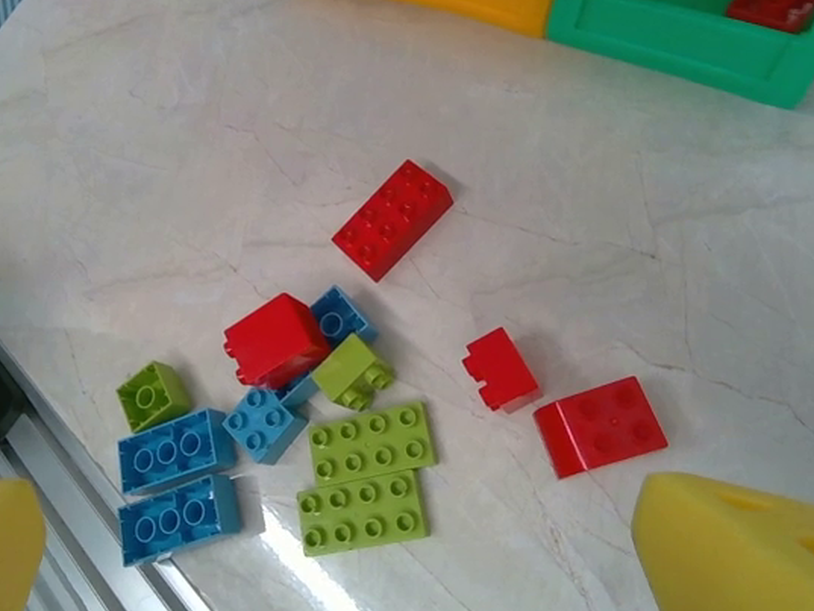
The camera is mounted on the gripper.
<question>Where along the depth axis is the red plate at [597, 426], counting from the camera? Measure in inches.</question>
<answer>~10.1 in</answer>
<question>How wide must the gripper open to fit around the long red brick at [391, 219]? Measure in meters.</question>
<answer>~0.035 m</answer>
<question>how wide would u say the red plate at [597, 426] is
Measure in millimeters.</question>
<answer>~32 mm</answer>
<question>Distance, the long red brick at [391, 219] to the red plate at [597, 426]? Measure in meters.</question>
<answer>~0.146 m</answer>
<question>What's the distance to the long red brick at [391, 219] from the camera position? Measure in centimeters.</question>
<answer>~32.9 cm</answer>
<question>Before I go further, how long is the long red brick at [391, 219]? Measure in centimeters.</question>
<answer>~6.4 cm</answer>
